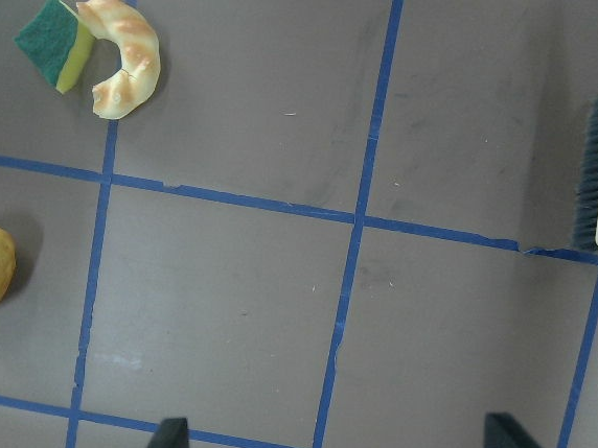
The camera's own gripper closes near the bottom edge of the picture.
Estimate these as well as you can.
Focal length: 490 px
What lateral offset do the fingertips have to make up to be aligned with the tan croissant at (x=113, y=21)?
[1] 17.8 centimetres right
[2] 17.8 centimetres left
2

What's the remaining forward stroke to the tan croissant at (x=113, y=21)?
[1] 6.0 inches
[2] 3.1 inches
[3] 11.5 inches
3

